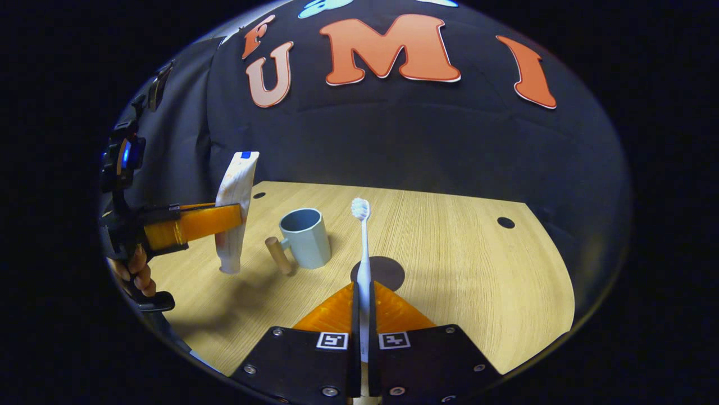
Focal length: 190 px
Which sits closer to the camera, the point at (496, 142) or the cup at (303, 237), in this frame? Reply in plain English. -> It's the cup at (303, 237).
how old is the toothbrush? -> can't tell from the photo
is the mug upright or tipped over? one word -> upright
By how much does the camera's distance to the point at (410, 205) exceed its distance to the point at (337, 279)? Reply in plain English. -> It's 20.1 cm farther away.
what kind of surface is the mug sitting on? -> light wood-grain tabletop
